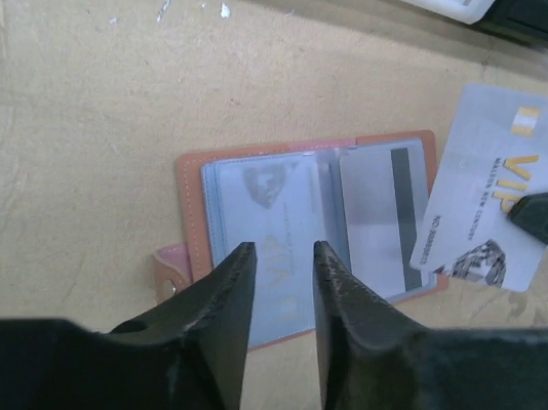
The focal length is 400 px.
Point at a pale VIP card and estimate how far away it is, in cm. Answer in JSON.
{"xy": [516, 145], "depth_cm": 16.2}
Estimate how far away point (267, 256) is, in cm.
20.5
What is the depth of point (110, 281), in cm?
17.8
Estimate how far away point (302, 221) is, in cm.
21.1
